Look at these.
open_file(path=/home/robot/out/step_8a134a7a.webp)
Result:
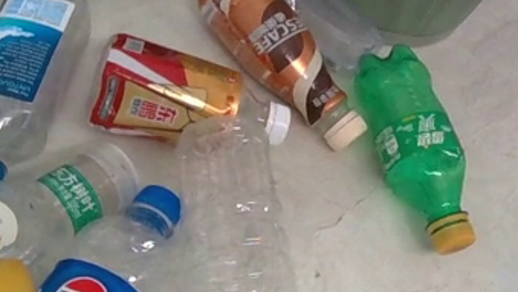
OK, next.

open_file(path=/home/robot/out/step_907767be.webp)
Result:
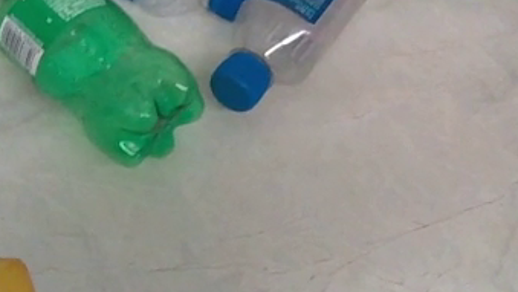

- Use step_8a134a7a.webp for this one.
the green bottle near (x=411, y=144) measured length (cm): 15.6
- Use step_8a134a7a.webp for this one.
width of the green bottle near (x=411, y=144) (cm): 5.9
